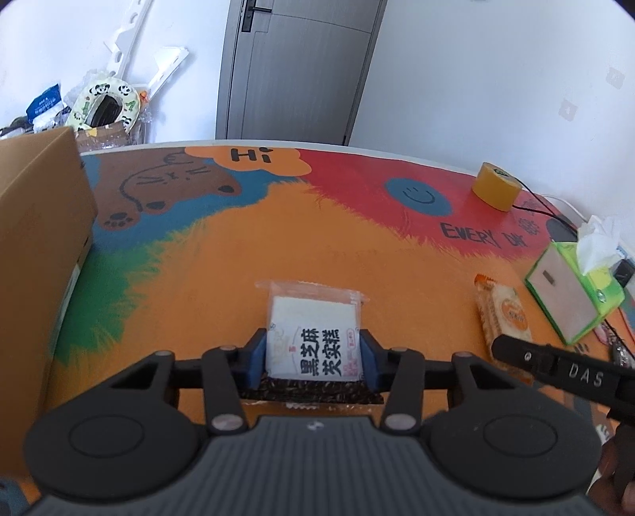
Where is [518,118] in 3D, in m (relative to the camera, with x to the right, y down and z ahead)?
(0.628, -0.454, 0.660)

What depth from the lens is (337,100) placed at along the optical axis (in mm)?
1645

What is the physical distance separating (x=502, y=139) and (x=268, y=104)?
1325 mm

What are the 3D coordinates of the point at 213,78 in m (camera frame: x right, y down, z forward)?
(-0.567, -1.056, 1.355)

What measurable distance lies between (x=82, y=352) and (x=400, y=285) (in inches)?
9.20

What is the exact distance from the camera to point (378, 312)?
8.09 inches

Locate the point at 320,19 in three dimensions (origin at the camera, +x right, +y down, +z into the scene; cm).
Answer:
(3.8, -139.7, 124.0)

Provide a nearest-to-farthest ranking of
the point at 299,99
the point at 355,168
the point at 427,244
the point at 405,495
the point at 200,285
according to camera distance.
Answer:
the point at 405,495 → the point at 200,285 → the point at 427,244 → the point at 355,168 → the point at 299,99

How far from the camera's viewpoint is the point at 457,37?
804mm

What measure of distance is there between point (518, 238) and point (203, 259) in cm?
40.1

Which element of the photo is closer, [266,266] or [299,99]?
[266,266]

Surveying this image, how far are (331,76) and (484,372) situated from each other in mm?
1861

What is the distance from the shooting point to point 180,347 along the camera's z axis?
0.511ft

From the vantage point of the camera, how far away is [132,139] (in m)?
1.249

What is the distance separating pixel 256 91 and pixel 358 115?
650 millimetres

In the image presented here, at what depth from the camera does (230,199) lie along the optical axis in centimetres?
27.0

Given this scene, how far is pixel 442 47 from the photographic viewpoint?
2.944ft

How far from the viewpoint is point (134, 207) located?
0.781 ft

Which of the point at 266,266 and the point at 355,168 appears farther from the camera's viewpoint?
the point at 355,168

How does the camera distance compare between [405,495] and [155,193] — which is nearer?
[405,495]

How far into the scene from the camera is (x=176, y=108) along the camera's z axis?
141.0 cm

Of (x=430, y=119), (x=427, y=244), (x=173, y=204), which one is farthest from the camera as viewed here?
(x=430, y=119)

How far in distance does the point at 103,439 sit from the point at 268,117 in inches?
73.13
